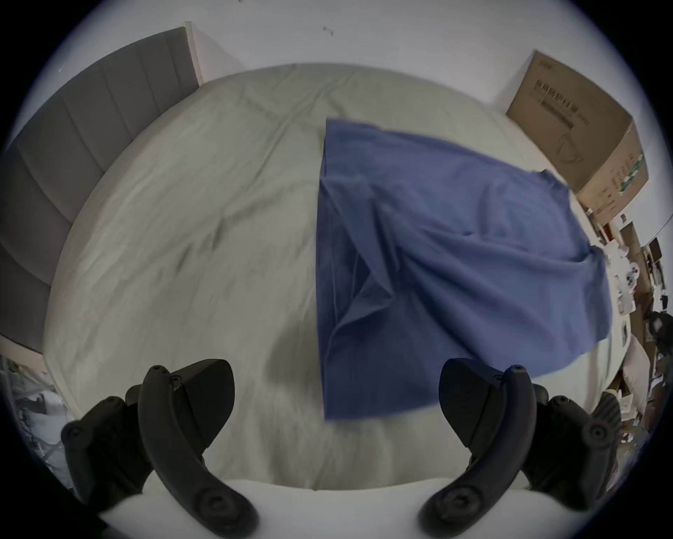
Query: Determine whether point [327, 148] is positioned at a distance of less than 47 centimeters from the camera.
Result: Yep.
